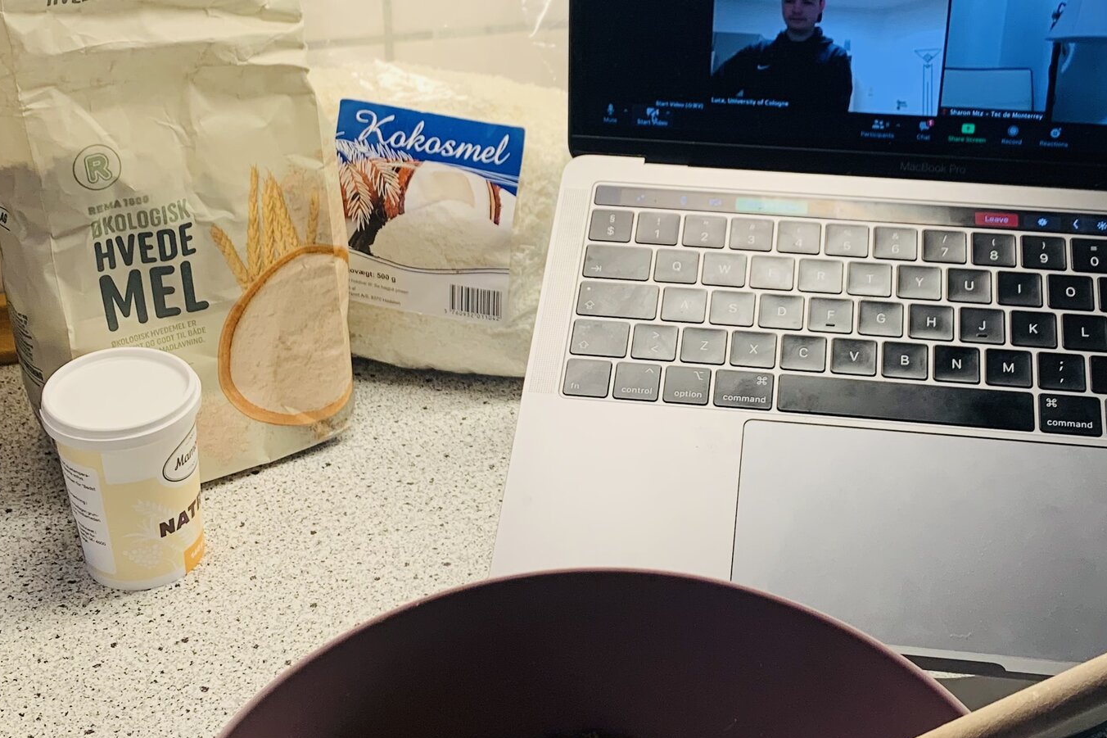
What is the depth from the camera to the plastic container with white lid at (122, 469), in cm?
70.3
